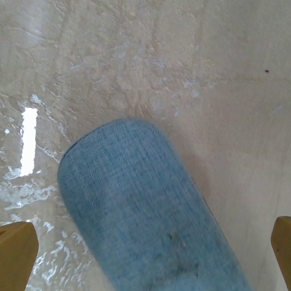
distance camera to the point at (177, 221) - 105 mm.
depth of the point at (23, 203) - 133 mm.
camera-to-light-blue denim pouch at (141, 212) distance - 104 mm.
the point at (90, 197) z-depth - 105 mm.
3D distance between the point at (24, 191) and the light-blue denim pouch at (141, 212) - 72 mm.
